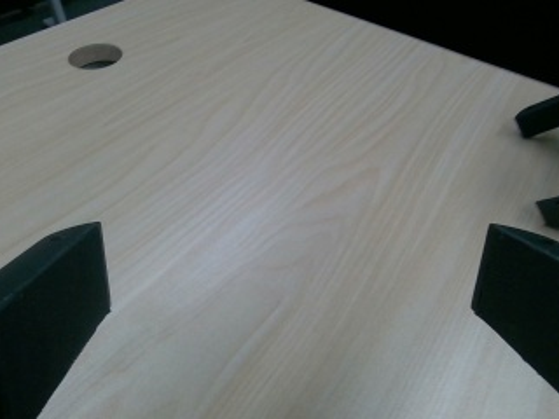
Please compare point (280, 220) and point (25, 301) and say which is nearer to the camera.
[a] point (25, 301)
[b] point (280, 220)
Answer: [a]
please estimate depth for point (505, 159)
[a] 14.5 cm
[b] 3.4 cm
[c] 30.0 cm
[d] 7.0 cm
Answer: [c]
Does point (240, 206) or point (353, 102) sit farther from the camera?
[a] point (240, 206)
[b] point (353, 102)
Answer: [b]
From this vantage point, how far off is point (406, 241)?
[a] 49.2 cm
[b] 100.9 cm
[c] 207.1 cm
[d] 24.0 cm
Answer: [d]
